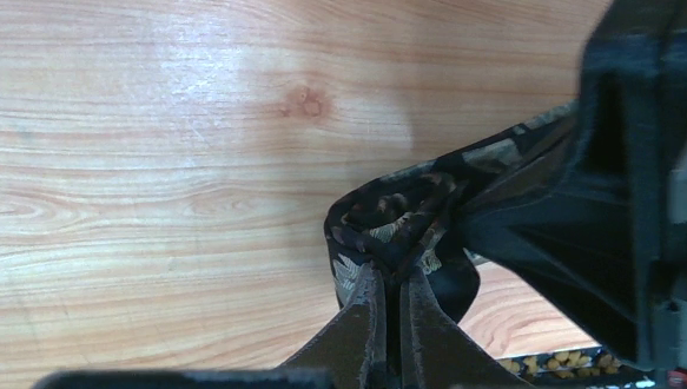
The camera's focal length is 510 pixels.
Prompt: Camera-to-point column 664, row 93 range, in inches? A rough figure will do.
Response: 3

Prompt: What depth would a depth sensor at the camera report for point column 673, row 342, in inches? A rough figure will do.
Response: 4

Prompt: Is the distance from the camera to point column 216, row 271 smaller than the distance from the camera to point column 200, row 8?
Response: No

